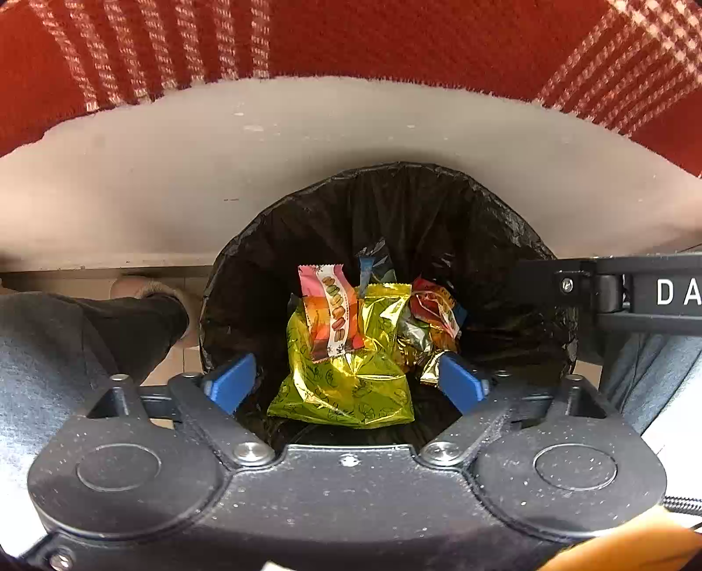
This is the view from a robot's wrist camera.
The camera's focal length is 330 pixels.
Give the depth of the spot at pixel (373,368) relative to the camera. Measure in m. Just the number. 0.317
Which one's further back, the spot at pixel (584,394) or the spot at pixel (193,196)? spot at pixel (193,196)
Relative to the camera, is the spot at pixel (533,314) farther off than the spot at pixel (594,133)? Yes
Report the depth value at the spot at pixel (511,114). Measure in m. Just the number. 0.208
Checking: how far is the spot at pixel (533,314) from the spot at pixel (511,114)? Measure in m. Just the number. 0.187
What depth does the camera see the spot at pixel (244,323) at? Measure in m. Just the number. 0.251
how far between the spot at pixel (373,368) and the spot at pixel (244,323)
Measure in m. Just the number. 0.137
Distance between the spot at pixel (594,133) and the spot at pixel (584,394) please
Measure in m. Just the number. 0.253
